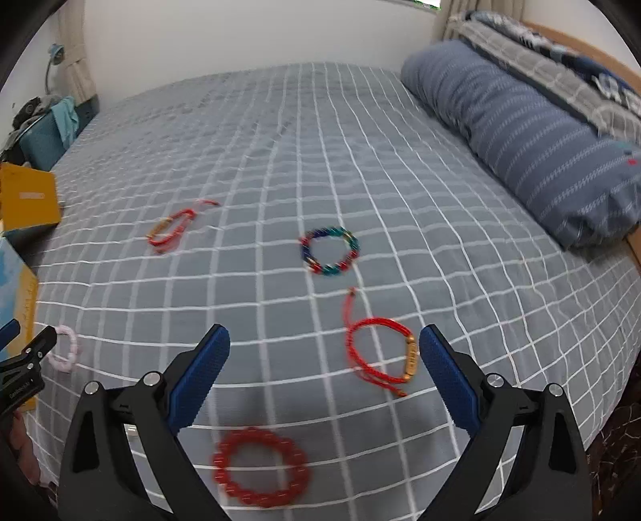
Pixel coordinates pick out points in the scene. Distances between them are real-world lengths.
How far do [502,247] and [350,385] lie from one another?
26.6 centimetres

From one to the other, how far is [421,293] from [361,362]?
0.313 ft

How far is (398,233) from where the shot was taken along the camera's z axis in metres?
0.29

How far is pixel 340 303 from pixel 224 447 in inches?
6.52

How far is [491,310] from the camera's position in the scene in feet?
0.74

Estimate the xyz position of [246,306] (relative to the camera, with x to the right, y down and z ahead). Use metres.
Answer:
(-0.075, 0.042, 0.218)

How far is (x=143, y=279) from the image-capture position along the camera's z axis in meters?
0.22

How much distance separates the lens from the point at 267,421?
0.16 metres

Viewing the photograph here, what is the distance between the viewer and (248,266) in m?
0.25

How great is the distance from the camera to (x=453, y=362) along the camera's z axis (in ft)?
0.26

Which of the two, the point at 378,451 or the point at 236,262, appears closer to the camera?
the point at 378,451

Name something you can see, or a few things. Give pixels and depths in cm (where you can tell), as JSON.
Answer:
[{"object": "red bead bracelet", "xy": [261, 467]}, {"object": "striped pillow", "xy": [521, 136], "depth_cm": 30.3}, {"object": "gold bar", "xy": [411, 356], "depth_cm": 19.7}, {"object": "multicoloured bead bracelet", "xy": [329, 251]}]

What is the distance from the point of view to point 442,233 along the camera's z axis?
29.1 centimetres

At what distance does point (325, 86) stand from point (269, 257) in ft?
2.42

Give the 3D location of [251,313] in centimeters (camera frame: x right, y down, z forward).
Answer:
(-6.9, 4.7, 21.4)

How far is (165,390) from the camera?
6.1 cm

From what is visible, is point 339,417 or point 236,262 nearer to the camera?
point 339,417

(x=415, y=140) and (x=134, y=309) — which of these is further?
(x=415, y=140)
